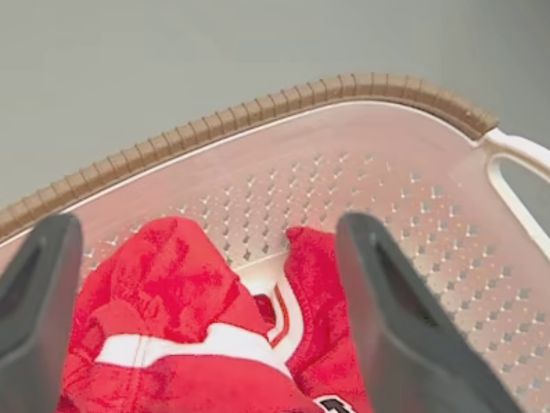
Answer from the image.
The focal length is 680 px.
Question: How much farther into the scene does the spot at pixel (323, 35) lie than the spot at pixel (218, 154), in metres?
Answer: 0.213 m

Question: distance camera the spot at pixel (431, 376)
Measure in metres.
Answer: 0.073 m

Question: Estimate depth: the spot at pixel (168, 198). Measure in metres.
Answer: 0.312 m

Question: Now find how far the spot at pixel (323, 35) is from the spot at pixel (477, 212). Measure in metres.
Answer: 0.241 m

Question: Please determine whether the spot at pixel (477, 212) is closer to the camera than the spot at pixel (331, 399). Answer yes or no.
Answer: no

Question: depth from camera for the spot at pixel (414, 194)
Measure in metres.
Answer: 0.350 m

